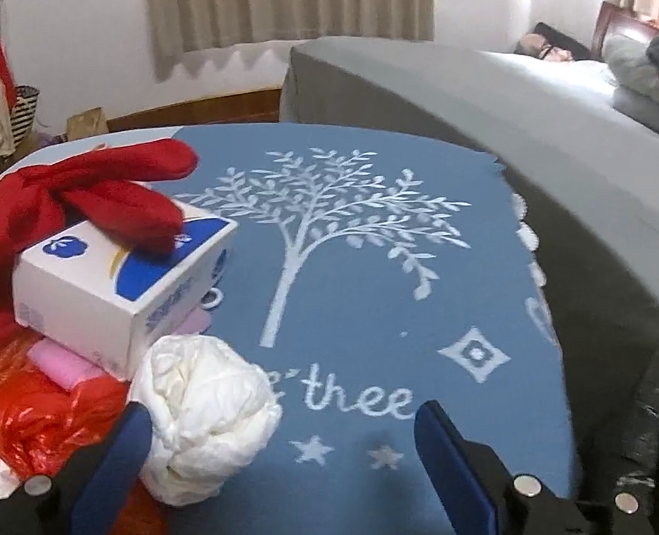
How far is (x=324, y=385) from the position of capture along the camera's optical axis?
0.155 metres

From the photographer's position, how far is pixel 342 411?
145mm

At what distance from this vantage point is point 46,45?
134.6 cm

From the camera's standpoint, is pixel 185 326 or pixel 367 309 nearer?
pixel 185 326

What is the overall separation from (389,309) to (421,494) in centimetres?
9.2

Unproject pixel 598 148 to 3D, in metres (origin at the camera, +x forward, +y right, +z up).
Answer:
(0.579, 0.511, 0.235)

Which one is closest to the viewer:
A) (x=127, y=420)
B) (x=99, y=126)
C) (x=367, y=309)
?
(x=127, y=420)

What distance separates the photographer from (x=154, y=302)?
11.8 centimetres

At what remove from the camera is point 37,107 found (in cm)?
151.8

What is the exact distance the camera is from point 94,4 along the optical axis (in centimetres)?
133.0

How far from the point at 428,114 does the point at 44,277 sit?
2.436 ft

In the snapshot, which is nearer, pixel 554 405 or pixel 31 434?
pixel 31 434

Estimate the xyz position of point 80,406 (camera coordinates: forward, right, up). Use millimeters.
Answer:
(97, -76, -42)

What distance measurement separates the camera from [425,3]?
71.03 inches

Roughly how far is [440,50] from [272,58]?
944 millimetres

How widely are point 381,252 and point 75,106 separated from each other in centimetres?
213.3

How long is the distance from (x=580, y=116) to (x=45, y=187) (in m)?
1.066

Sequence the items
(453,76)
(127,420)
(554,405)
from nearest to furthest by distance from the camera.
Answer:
(127,420)
(554,405)
(453,76)

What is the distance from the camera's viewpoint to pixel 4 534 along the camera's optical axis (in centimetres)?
3.8

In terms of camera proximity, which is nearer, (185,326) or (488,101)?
(185,326)

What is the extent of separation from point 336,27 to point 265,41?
1.257 feet

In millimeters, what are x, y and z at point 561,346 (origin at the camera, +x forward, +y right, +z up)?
(466, 327, -99)

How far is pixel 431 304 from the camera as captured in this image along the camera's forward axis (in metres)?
0.193
